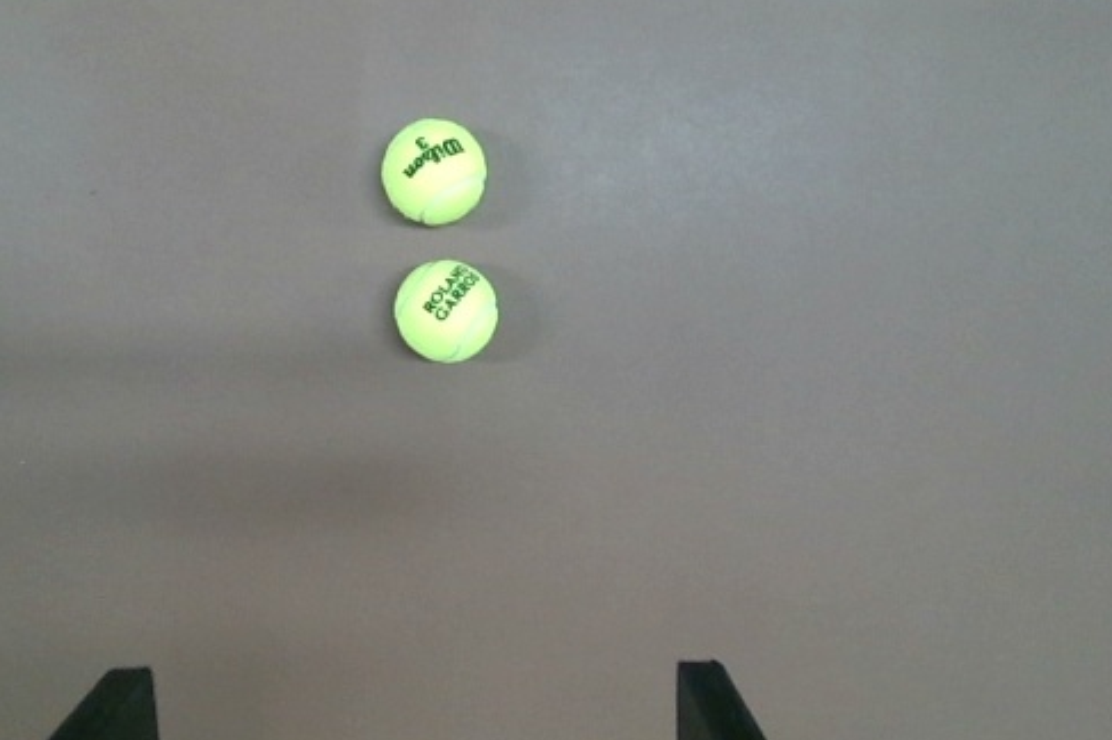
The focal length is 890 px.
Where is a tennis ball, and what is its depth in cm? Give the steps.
Pixel: (432, 172)
Edges: (433, 119), (433, 224)
Size in the image = 224 − 119 = 105 px
True size ≈ 6.7 cm
Distance from the camera = focal length × true size / size in the image = 890 × 6.7 / 105 = 56.8 cm
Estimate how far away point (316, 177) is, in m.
0.62
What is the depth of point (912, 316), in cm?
62.4
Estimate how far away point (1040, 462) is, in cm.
63.8
